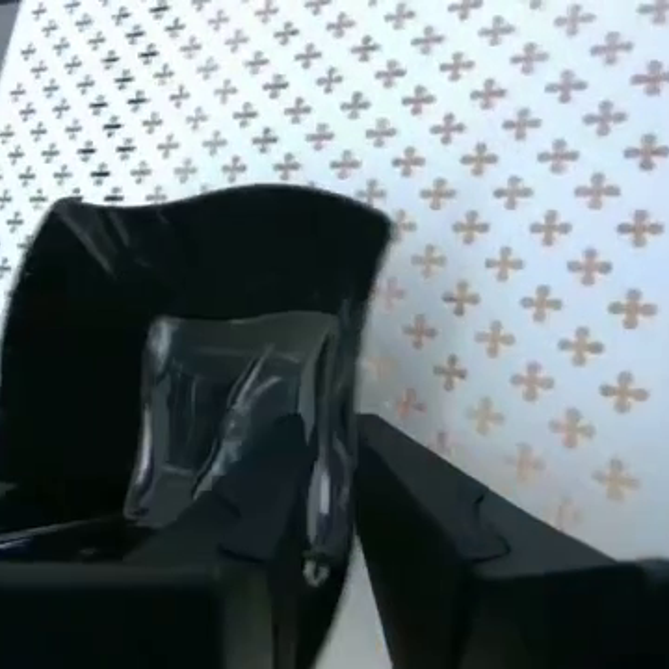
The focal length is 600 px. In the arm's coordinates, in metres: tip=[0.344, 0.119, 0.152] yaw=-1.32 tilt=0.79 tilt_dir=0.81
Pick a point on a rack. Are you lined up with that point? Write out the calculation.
Rack: pixel (515, 222)
Spot straight below the gripper: (372, 456)
Gap right in the picture ≈ 0.033 m
Gap up in the picture ≈ 0.046 m
Picture right, in the arm's axes = (cos(yaw), sin(yaw)) = (cos(-1.32), sin(-1.32)) = (0.248, -0.969)
Picture up, in the arm's axes = (-sin(yaw), cos(yaw)) = (0.969, 0.248)
Move = gap right × picture right + gap up × picture up = 0.033 × (0.248, -0.969) + 0.046 × (0.969, 0.248) = (0.053, -0.021) m
New position = tip + move = (0.344, 0.119) + (0.053, -0.021) = (0.397, 0.098) m
Distance to move = √(0.053² + (-0.021)²) = 0.057 m
Lined up (within 0.02 m)? 0.057 ≥ 0.02, so no
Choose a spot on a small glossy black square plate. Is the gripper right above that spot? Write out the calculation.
Small glossy black square plate: pixel (179, 354)
Spot straight below the gripper: (372, 456)
Gap right in the picture ≈ -0.037 m
Gap up in the picture ≈ 0.023 m
Picture right, in the arm's axes = (cos(yaw), sin(yaw)) = (cos(-1.32), sin(-1.32)) = (0.248, -0.969)
Picture up, in the arm's axes = (-sin(yaw), cos(yaw)) = (0.969, 0.248)
Move = gap right × picture right + gap up × picture up = -0.037 × (0.248, -0.969) + 0.023 × (0.969, 0.248) = (0.013, 0.042) m
New position = tip + move = (0.344, 0.119) + (0.013, 0.042) = (0.357, 0.161) m
Distance to move = √(0.013² + 0.042²) = 0.044 m
Lined up (within 0.02 m)? 0.044 ≥ 0.02, so no
